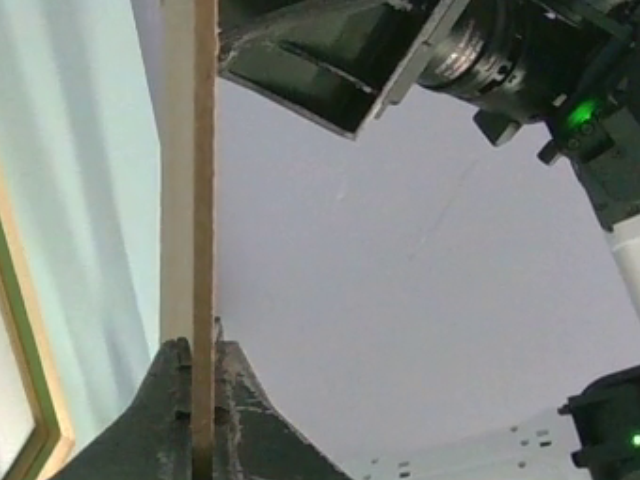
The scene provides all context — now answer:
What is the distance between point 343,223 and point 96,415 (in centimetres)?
41.2

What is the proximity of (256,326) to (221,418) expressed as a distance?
86.3 centimetres

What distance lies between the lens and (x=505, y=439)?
0.613 metres

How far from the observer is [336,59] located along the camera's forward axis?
35.5 cm

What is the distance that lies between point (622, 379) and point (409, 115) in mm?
360

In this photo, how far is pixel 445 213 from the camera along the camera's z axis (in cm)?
89.3

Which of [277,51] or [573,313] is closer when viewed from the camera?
[277,51]

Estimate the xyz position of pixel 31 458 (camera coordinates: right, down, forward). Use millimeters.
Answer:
(-162, 123, 435)

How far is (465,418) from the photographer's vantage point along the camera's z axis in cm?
99.3

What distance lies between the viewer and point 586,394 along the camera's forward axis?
603 millimetres

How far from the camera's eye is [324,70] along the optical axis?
1.169 feet

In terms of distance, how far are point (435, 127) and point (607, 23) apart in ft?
1.440

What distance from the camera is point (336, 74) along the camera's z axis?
35.9 centimetres

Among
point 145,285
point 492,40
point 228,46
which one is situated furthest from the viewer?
point 145,285

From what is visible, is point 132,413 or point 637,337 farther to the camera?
point 637,337

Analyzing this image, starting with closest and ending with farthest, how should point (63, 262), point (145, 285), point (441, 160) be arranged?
point (63, 262) → point (145, 285) → point (441, 160)

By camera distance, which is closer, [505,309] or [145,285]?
[145,285]

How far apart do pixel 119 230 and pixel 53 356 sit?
0.201m

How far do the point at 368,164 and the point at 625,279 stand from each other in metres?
0.414

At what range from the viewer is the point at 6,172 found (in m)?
0.458

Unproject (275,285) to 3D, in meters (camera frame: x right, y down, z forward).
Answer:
(-0.054, 0.052, 0.932)

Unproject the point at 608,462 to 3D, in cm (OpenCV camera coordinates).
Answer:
(18.7, 14.6, 55.5)

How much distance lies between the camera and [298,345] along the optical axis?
96.3 centimetres
